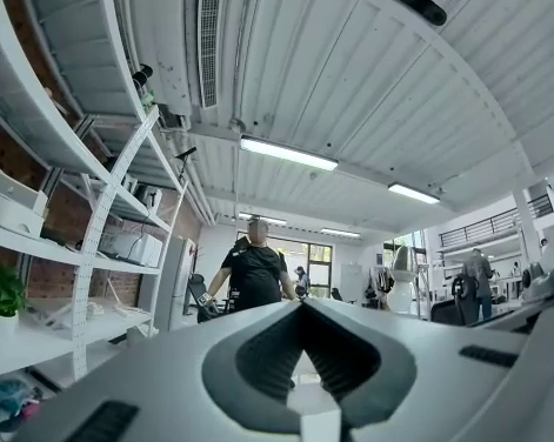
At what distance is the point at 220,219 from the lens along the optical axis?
5.23 metres

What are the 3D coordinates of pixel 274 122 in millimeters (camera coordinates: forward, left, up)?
(2059, 55, 1232)

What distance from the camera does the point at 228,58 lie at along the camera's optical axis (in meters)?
1.33

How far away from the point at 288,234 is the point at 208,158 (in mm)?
3291

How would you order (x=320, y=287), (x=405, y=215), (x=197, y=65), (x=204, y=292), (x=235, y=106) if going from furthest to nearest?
(x=320, y=287) → (x=405, y=215) → (x=204, y=292) → (x=235, y=106) → (x=197, y=65)

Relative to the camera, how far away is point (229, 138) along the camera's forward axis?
2163mm

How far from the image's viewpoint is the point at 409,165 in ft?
7.27

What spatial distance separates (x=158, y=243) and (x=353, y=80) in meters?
2.41

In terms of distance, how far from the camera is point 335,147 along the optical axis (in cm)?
226.1

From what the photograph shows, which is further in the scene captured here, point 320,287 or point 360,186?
point 320,287

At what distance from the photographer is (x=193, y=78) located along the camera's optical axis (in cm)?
132.7

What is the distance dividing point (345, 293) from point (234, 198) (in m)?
4.19

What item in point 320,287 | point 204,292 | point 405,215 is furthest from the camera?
point 320,287

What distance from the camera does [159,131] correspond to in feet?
5.92

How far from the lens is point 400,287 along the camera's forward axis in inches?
11.34

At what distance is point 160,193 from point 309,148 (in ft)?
6.35

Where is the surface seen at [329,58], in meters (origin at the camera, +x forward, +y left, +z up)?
(1.194, -0.427, 1.473)

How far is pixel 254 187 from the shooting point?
144.45 inches

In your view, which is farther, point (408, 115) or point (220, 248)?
point (220, 248)

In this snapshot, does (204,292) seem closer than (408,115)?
No

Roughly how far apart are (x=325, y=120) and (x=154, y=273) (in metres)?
2.40

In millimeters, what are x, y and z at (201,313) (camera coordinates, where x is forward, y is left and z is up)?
(2469, 1147, -1374)

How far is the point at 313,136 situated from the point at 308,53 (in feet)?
3.50
